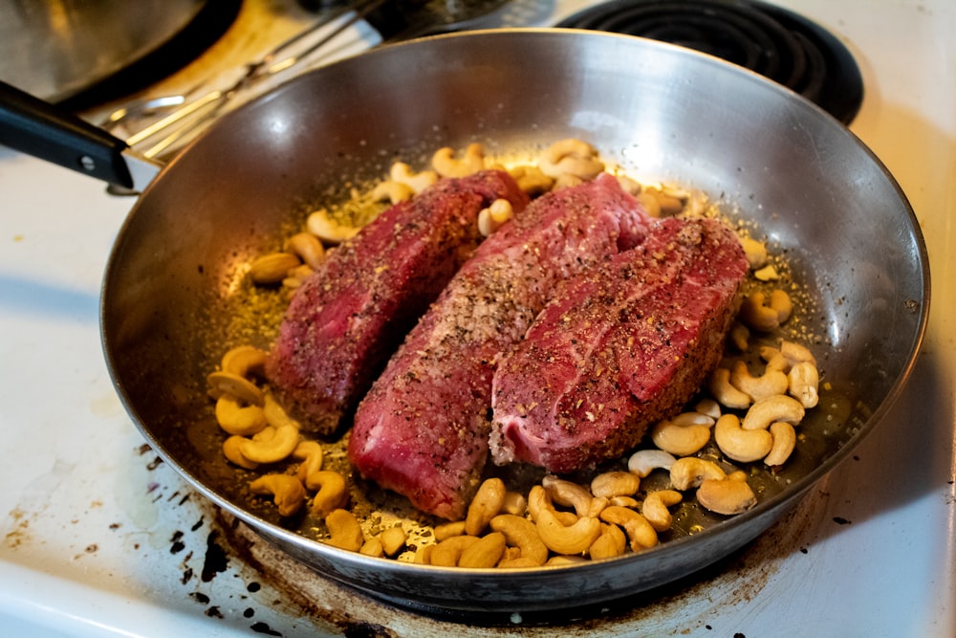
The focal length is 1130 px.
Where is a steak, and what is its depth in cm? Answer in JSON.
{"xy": [468, 341], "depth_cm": 37.2}
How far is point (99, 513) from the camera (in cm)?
36.6
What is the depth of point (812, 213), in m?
0.407
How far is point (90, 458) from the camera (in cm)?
38.2
